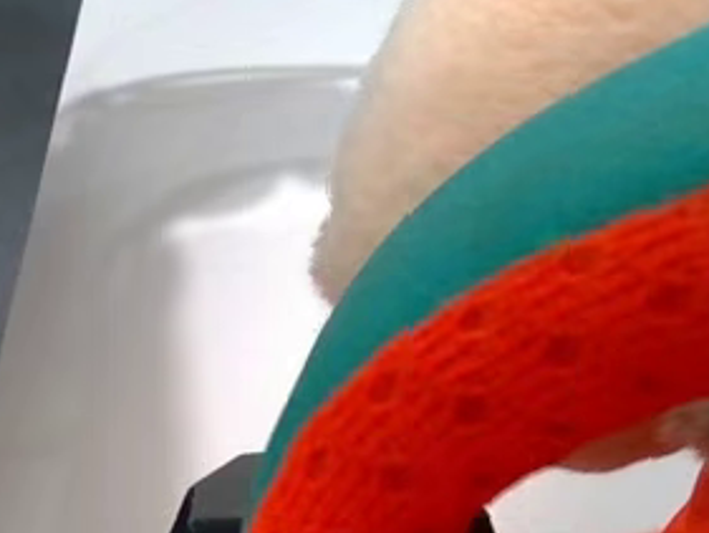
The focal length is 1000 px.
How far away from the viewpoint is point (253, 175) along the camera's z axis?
378mm

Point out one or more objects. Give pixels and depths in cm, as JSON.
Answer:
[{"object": "orange strap", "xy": [652, 296], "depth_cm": 5.3}]

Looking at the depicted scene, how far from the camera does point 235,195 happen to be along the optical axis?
0.369 m

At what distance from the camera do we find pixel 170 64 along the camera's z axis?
0.431 meters

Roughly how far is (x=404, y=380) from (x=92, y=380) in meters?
0.265

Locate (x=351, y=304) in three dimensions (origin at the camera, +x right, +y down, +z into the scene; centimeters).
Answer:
(0.0, 0.2, 6.0)

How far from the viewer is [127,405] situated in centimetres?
29.8

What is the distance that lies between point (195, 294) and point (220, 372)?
0.116 feet

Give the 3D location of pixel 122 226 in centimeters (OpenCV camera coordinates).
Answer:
(-8.2, -1.4, 35.5)

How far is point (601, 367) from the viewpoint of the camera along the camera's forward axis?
0.055 m

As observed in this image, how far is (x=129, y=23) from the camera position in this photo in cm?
45.3

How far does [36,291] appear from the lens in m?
0.332

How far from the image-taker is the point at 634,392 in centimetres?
5.7

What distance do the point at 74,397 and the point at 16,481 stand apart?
0.108ft
